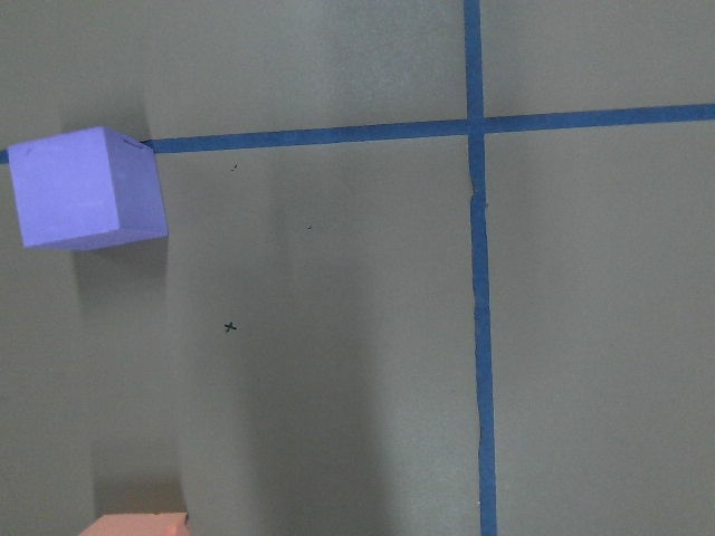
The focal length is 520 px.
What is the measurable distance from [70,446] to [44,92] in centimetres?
24.5

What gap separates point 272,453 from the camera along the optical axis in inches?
13.53

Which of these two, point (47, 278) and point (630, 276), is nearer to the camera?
point (630, 276)

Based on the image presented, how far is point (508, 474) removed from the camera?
33.2 cm

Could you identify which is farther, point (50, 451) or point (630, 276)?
point (50, 451)

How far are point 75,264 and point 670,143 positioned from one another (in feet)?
1.306

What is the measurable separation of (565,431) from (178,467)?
0.256 m

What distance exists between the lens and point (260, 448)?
344 millimetres

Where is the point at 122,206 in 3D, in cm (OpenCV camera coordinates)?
(-13.5, -3.5, 29.6)

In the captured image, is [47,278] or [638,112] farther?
[47,278]

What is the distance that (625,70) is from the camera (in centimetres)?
32.5

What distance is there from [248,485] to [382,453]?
0.304 ft

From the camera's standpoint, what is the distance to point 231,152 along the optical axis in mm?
345

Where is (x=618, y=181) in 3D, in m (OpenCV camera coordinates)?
(0.163, -0.054, 0.325)

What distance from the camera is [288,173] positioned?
342mm

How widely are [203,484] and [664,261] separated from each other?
33.2cm

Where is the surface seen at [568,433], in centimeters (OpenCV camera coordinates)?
(13.3, 10.7, 32.9)

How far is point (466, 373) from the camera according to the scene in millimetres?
334

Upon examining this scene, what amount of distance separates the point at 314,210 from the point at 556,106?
0.168 m

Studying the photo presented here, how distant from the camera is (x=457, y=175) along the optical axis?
0.333 meters

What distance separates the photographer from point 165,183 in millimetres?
348
